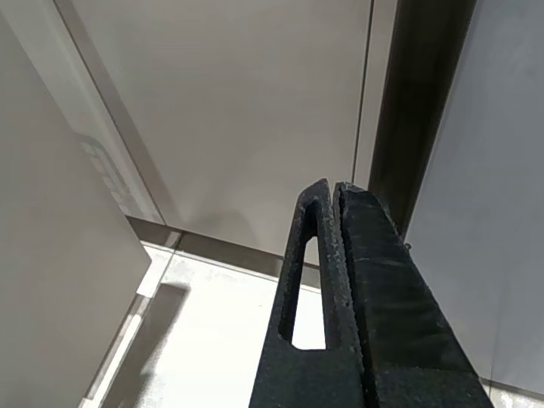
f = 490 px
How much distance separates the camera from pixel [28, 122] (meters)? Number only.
0.477
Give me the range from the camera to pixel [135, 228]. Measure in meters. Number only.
0.922
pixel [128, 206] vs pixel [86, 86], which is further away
pixel [128, 206]
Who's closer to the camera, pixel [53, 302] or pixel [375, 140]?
pixel [375, 140]
